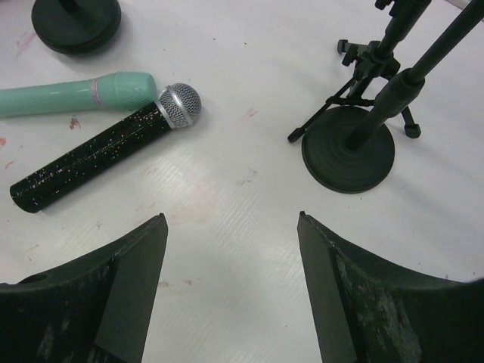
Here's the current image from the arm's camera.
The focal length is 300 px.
The mint-green microphone seen at column 122, row 91 is located 0.267 m from the end effector's fingertips.
The side-to-side move that centers the gripper on the stand rod seen at column 471, row 15 is 0.131 m to the right.
Depth-wise, along the approach, the round-based stand seen at column 72, row 26 lies in front of the fingers by 0.323 m.
To line up with the black microphone seen at column 177, row 110, the gripper must shift left.
Projected onto the approach axis, the distance from the fingertips to the stand rod seen at column 471, row 15 comes to 0.092 m.
The camera depth at the black microphone seen at column 177, row 110 is 0.332 m.
For the fingers to line up with the round-based stand seen at column 72, row 26, the hand should shift 0.215 m to the left.
